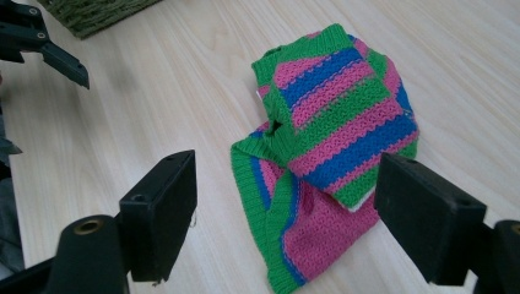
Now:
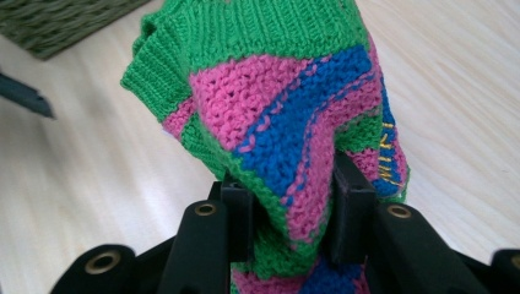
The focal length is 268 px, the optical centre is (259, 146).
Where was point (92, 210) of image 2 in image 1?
[110, 174]
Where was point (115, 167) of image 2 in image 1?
[135, 137]
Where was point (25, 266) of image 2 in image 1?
[45, 220]
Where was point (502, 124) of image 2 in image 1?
out of view
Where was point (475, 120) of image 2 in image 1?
[496, 114]
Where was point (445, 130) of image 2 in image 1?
[463, 122]
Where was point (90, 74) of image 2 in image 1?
[121, 52]
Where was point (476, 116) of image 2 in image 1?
[498, 111]
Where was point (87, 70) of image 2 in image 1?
[119, 49]
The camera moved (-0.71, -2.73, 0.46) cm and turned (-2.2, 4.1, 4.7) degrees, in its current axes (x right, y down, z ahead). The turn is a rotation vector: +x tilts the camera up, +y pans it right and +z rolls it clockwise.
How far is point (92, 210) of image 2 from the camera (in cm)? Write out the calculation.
Same point in image 1: (110, 174)
Lens distortion: small
Corrected for the turn = (110, 174) rotated by (2.2, -4.1, -4.7) degrees = (87, 178)
Parallax in y = 178 − 210 = -32 px
Pixels from centre = 178 − 146 = 32 px
Depth = (focal length × move down − pixels from centre × move ahead) / parallax = (268 × (-2.73) − 32 × 0.46) / (-32) = (-731.64 − 14.72) / (-32) = -746.36 / (-32) = 23.3 cm
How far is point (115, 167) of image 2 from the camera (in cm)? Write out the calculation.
Same point in image 1: (135, 137)
Lens distortion: small
Corrected for the turn = (135, 137) rotated by (2.2, -4.1, -4.7) degrees = (110, 138)
Parallax in y = 138 − 167 = -29 px
Pixels from centre = 138 − 146 = -8 px
Depth = (focal length × move down − pixels from centre × move ahead) / parallax = (268 × (-2.73) − (-8) × 0.46) / (-29) = (-731.64 − (-3.68)) / (-29) = -727.96 / (-29) = 25.1 cm
